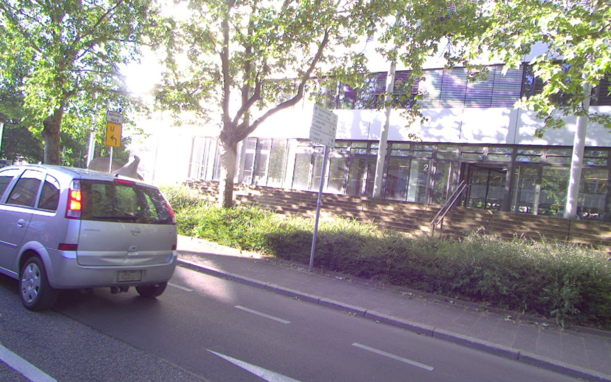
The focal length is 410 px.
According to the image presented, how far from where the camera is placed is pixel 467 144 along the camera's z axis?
20.4 meters

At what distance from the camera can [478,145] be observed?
20.1 m

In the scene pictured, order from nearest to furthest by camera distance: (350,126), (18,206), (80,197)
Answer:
(80,197)
(18,206)
(350,126)

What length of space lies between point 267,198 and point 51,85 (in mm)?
9753

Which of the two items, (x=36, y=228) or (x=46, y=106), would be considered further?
(x=46, y=106)

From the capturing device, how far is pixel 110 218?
471cm

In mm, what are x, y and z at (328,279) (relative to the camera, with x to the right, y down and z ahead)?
(500, 1817, 8653)

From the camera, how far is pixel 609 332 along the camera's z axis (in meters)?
6.33

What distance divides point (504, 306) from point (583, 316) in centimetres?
119

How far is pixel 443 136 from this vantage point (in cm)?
2078

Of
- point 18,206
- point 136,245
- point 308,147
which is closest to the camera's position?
point 136,245

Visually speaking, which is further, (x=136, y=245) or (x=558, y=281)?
(x=558, y=281)

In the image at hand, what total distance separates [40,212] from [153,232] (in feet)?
4.17

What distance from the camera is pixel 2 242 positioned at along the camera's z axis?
4.99 metres

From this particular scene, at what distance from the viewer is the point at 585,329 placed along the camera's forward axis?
647 cm

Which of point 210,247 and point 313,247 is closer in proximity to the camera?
point 313,247

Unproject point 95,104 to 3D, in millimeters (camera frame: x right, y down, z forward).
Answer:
(-10059, -3984, 19982)

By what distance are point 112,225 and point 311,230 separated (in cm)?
621

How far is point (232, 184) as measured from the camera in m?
12.0

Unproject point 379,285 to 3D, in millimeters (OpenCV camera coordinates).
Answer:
(1547, 1897, 8467)

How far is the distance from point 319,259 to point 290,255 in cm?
83

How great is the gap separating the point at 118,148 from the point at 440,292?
1085 cm

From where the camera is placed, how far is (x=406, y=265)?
27.7ft
